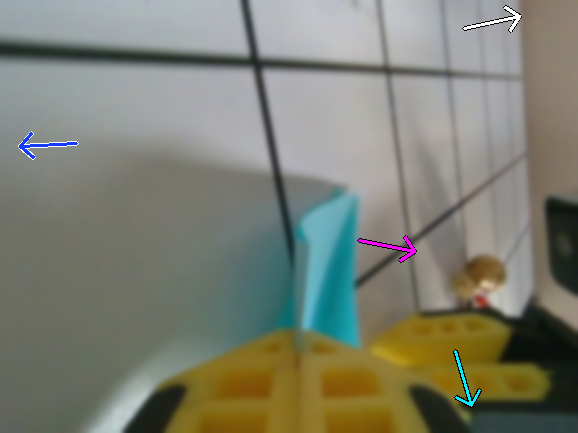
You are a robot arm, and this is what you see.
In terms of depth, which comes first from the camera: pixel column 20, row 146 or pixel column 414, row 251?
Pixel column 20, row 146.
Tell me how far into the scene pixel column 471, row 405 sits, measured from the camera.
About 11.9 cm.
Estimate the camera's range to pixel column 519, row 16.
About 45.7 cm.
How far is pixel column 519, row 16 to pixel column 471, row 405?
About 52.5 cm.
